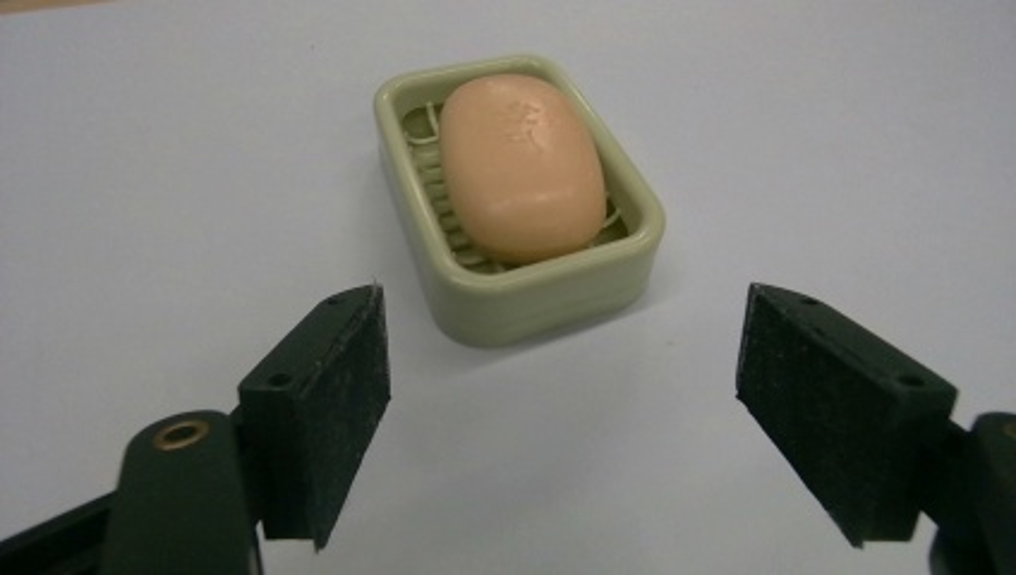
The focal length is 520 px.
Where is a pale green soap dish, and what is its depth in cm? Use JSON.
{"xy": [499, 305], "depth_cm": 16.1}
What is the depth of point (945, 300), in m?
0.197
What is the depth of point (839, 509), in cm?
7.3
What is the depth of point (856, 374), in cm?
7.1
